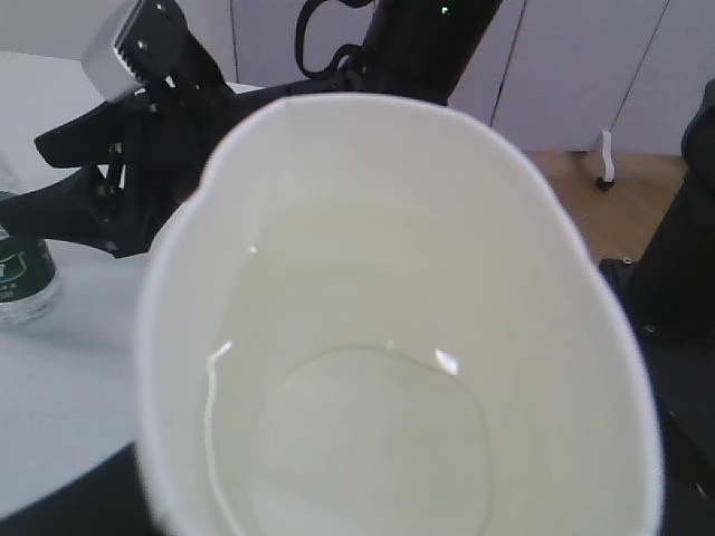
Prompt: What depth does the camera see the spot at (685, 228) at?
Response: 381 millimeters

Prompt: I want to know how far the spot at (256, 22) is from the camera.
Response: 1521 millimeters

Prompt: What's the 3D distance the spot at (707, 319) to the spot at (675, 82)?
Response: 1853 millimeters

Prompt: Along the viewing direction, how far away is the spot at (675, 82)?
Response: 1929 millimeters

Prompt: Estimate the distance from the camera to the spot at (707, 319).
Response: 408 millimeters

